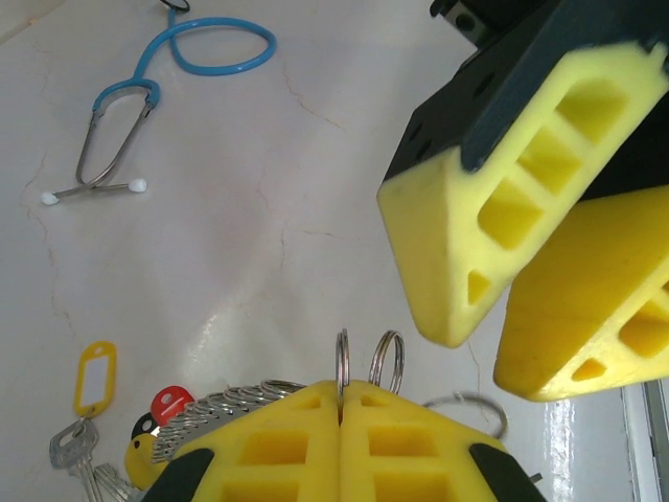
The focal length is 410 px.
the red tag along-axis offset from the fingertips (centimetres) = 9.9
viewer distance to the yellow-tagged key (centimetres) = 25.0
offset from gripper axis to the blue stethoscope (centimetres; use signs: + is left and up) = [9.9, 6.3]
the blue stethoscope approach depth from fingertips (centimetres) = 42.6
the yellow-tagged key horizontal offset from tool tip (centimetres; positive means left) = 14.9
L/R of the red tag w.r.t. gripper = left
